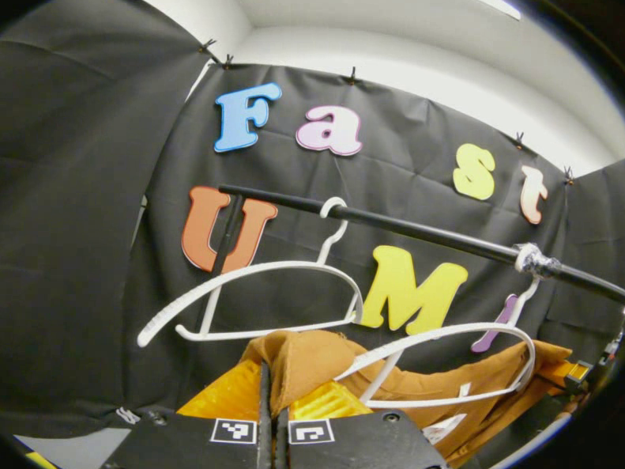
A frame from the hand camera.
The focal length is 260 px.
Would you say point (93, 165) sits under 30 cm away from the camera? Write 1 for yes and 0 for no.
0
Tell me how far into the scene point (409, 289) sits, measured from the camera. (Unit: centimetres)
61.7 cm
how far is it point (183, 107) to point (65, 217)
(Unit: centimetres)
58.9 cm
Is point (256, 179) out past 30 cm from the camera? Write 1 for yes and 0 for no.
1
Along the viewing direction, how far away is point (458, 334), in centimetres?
57.6 cm
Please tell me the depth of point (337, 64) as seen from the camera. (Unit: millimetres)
777 mm
